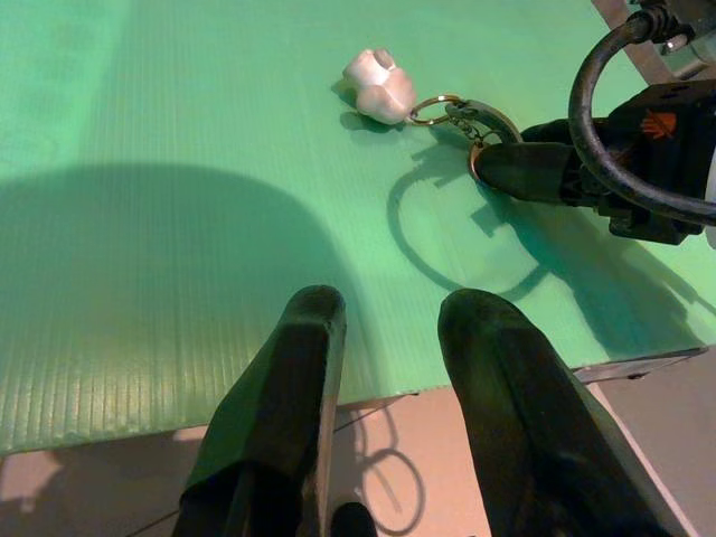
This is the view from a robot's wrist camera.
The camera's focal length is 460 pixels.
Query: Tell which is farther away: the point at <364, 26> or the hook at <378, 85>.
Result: The point at <364, 26>
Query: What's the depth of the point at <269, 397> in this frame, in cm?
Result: About 6.3 cm
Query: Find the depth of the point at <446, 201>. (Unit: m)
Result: About 0.219 m
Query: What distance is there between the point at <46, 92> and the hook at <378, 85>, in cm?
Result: About 13.2 cm
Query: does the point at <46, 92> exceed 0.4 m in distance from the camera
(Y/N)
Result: N
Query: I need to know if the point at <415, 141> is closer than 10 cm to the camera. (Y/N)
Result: N
